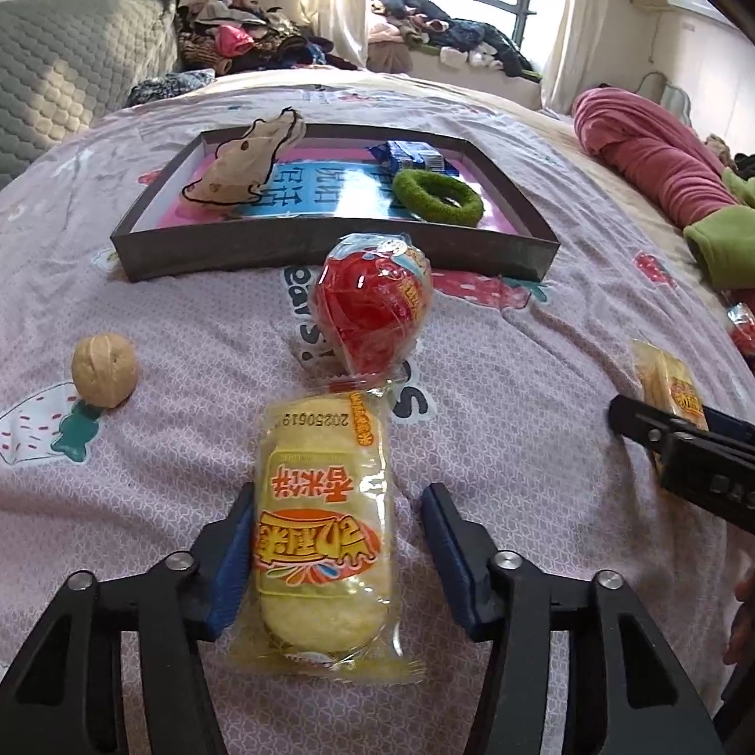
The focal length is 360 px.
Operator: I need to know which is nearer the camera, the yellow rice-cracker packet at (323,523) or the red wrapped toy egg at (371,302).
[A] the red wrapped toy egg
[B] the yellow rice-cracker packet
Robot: [B]
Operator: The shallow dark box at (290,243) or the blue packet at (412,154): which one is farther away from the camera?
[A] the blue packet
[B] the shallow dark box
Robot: [A]
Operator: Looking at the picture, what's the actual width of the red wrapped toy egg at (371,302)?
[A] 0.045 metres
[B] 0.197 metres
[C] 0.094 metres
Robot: [A]
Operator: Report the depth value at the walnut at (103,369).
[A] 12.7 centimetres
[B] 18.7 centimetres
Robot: [A]
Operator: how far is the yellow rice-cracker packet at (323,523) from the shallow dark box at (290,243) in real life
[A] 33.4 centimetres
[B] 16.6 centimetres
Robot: [B]
